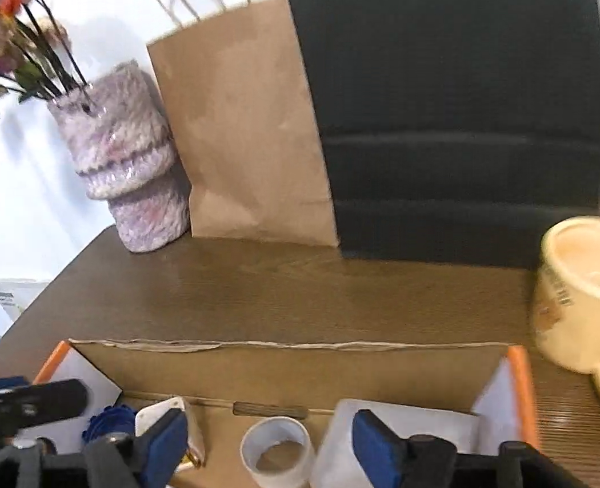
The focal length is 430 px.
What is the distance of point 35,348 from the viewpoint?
426 millimetres

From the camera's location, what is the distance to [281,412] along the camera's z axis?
0.279 meters

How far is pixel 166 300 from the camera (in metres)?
0.441

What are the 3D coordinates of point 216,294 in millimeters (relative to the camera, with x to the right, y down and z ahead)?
(-85, 51, 431)

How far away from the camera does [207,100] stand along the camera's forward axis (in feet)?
1.466

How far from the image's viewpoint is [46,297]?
52.1 cm

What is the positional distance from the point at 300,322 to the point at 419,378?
151 millimetres

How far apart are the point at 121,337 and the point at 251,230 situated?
189mm

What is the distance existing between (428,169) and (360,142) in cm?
6.3

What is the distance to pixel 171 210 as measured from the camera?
53.8cm

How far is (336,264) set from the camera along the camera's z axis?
42.7 centimetres

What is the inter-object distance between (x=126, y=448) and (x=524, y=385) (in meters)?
0.186

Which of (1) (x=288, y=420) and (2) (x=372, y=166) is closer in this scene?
(1) (x=288, y=420)

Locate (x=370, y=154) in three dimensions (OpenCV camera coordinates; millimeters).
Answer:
(61, -79, 366)

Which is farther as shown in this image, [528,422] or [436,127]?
[436,127]

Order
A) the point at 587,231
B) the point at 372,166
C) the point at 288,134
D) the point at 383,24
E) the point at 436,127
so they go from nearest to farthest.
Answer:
the point at 587,231 → the point at 383,24 → the point at 436,127 → the point at 372,166 → the point at 288,134

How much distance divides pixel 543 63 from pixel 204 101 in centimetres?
33.9

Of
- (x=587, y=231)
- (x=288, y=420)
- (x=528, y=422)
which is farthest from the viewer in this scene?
(x=587, y=231)

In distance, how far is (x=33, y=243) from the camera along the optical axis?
2.773 ft

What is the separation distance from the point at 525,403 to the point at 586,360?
112 mm

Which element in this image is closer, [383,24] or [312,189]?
[383,24]

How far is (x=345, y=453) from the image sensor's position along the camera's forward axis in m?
0.208

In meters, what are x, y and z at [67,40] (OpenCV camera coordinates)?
(-0.307, -0.296, 0.477)
